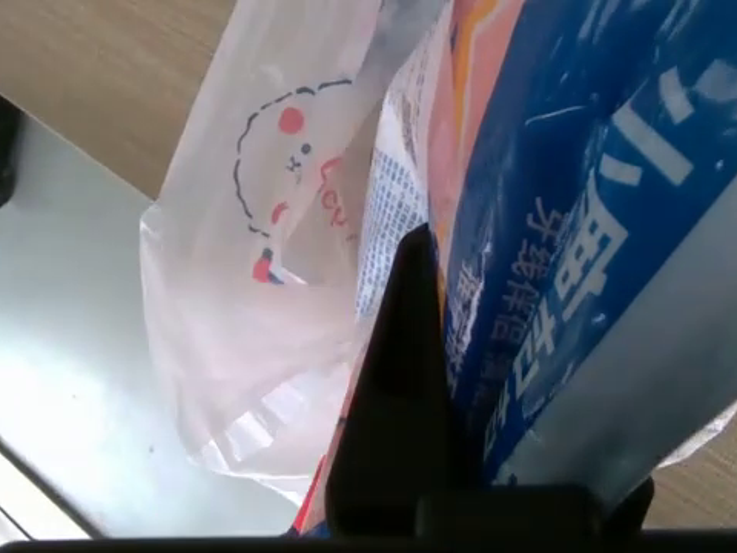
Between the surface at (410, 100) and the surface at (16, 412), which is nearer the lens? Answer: That's the surface at (410, 100).
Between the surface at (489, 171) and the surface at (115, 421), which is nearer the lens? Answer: That's the surface at (489, 171).
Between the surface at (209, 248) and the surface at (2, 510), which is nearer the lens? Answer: That's the surface at (209, 248).
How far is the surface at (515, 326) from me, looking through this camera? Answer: The depth is 6.9 cm.
